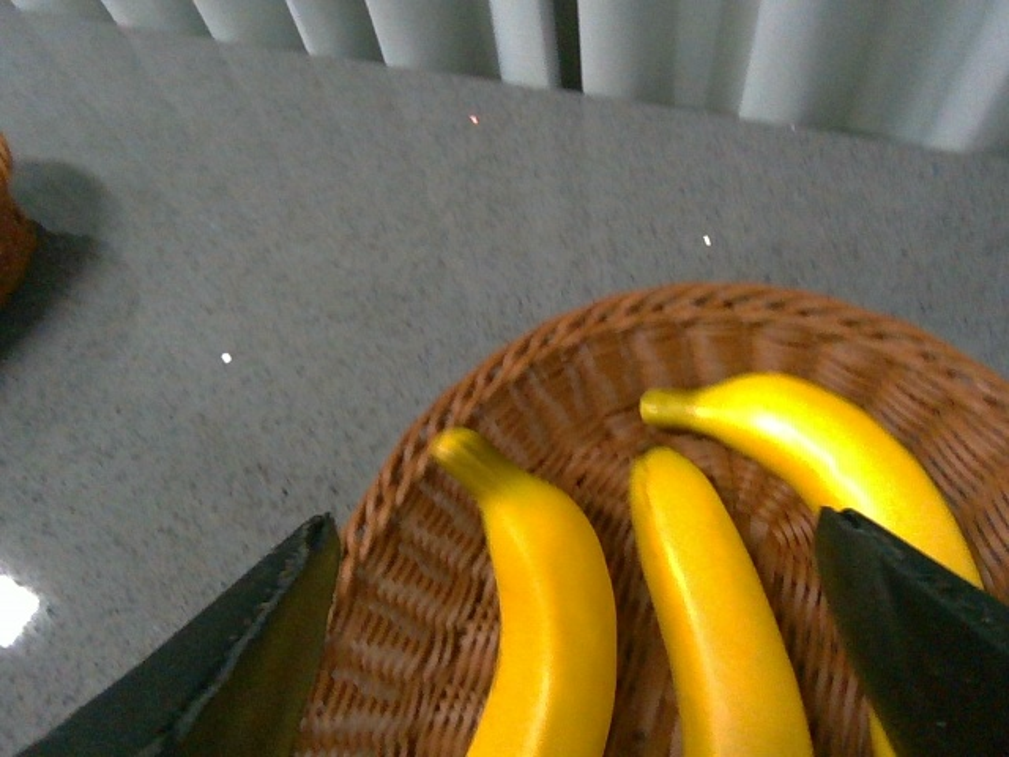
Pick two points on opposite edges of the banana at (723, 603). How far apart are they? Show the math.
Actual size ≈ 3.5 cm
Edge pixels: (658, 619), (763, 595)
Apparent size = √((763 − 658)² + (619 − 595)²) = 108 px
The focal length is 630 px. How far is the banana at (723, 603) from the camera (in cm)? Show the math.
Distance = focal length × actual size / apparent size = 630 × 3.5 / 108 = 20.4 cm
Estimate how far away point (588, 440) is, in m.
0.29
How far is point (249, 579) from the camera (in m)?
0.08
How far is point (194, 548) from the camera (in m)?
0.30
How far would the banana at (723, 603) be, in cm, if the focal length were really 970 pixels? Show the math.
Distance = focal length × actual size / apparent size = 970 × 3.5 / 108 = 31.4 cm
